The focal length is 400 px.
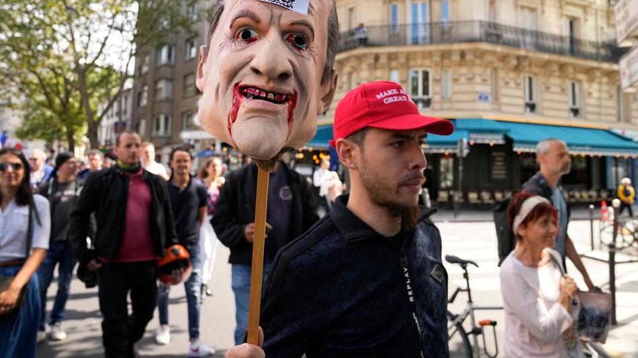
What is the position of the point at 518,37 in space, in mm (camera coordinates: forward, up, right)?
(19016, 6670, 9381)

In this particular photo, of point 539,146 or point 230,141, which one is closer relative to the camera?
point 230,141

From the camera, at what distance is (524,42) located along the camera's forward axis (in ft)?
62.4

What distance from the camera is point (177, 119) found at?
2962 centimetres

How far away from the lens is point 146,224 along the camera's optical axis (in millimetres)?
3576

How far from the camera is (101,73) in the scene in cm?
1919

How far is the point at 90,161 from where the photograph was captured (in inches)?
260

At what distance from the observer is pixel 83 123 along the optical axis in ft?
85.3

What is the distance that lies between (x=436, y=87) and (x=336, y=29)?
18.5 meters

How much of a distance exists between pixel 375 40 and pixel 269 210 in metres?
17.3

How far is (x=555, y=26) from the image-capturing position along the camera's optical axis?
19.9 m

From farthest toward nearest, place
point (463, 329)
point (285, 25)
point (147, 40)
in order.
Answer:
point (147, 40) → point (463, 329) → point (285, 25)

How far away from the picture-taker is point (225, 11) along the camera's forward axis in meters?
1.07

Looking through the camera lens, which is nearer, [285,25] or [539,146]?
[285,25]

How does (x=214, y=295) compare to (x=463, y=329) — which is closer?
(x=463, y=329)

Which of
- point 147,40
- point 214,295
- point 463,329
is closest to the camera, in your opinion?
point 463,329

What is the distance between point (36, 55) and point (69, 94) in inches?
171

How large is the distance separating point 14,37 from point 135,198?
1524cm

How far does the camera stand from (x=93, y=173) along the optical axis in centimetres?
354

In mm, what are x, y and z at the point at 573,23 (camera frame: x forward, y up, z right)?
(20891, 8020, 13113)

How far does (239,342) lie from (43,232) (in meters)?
1.79

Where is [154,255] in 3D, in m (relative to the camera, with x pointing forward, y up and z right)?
(3.56, -0.67, -1.45)

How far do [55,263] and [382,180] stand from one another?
469cm
